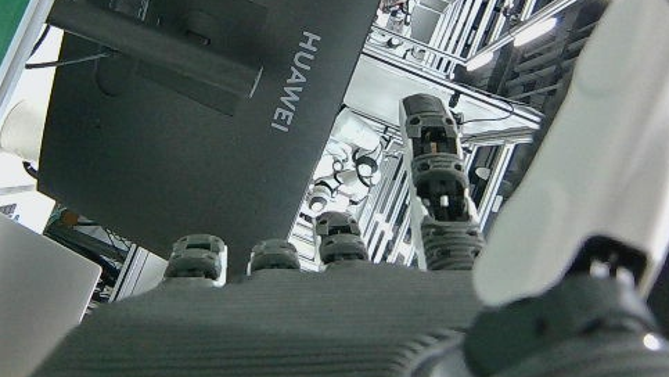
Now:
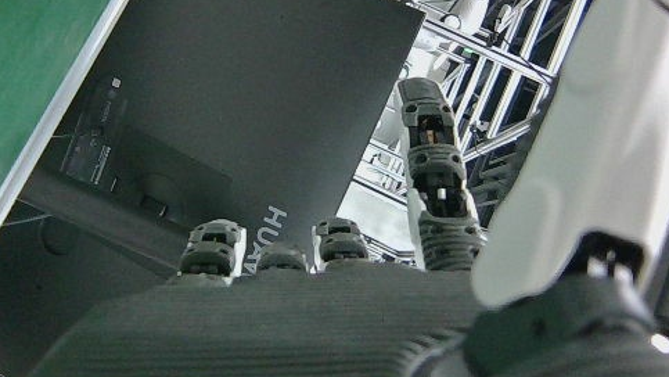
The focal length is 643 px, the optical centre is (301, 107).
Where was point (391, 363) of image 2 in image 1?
on the gripper
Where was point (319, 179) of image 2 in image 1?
[349, 1]
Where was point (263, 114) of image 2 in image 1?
out of view
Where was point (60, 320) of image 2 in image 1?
[120, 155]
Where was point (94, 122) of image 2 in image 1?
out of view
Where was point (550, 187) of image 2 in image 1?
on the gripper
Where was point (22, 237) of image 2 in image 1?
[79, 82]
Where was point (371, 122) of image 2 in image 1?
out of view
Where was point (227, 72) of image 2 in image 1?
out of view
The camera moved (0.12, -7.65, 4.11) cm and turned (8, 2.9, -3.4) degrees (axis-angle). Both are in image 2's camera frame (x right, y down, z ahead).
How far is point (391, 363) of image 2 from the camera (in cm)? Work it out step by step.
In image 1: it moves with the camera, so can't triangulate
Estimated depth ≈ 8.0 cm
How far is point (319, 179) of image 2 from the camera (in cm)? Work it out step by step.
In image 1: (349, 1)
Lens distortion: small
With the camera's turn undone = (349, 1) rotated by (-8, -2.9, 3.4) degrees = (319, 94)
Parallax in y = 94 - 179 = -85 px
Pixels from centre = 94 - 107 = -13 px
Depth = (focal length · move down - pixels from centre · move ahead) / parallax = (643 · (-7.65) - (-13) · 4.11) / (-85) = (-4918.95 - (-53.43)) / (-85) = -4865.52 / (-85) = 57.2 cm
